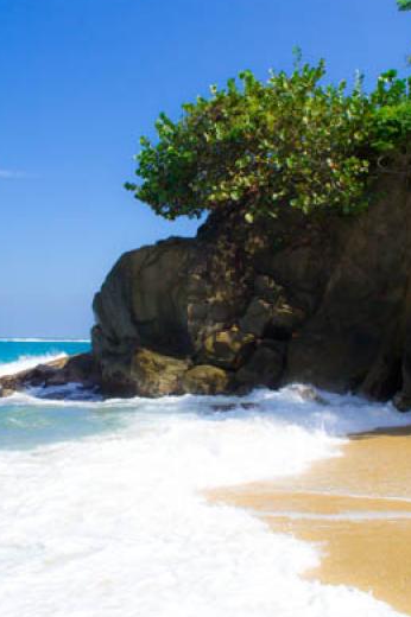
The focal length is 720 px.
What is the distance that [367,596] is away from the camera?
3640 mm

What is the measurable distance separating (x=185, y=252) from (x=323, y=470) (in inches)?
411

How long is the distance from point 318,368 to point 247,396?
5.32 ft

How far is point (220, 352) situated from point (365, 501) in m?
10.1

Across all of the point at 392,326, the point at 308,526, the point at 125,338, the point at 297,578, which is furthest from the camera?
the point at 125,338

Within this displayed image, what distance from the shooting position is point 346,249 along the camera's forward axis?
1559cm

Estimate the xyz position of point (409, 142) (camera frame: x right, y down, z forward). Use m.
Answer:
(4.10, -3.34, 14.68)

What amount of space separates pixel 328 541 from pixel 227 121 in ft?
43.1

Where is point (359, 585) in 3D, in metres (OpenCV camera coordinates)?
(0.82, 1.48, 3.83)

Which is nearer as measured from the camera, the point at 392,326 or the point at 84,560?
the point at 84,560

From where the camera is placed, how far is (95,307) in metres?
19.6

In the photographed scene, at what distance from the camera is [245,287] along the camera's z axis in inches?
651

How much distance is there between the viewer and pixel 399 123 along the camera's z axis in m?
14.8

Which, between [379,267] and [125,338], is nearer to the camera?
[379,267]

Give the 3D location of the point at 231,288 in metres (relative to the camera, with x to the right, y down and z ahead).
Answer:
(0.58, -0.45, 16.56)

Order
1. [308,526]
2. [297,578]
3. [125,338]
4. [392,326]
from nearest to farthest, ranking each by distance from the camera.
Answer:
[297,578]
[308,526]
[392,326]
[125,338]

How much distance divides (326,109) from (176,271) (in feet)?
16.5

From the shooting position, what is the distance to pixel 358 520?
526cm

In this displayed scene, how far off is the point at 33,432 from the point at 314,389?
612 cm

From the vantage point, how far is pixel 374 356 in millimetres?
14990

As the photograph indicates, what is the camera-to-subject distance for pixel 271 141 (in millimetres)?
15842

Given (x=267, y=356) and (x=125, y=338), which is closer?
(x=267, y=356)

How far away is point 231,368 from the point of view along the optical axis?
52.7ft
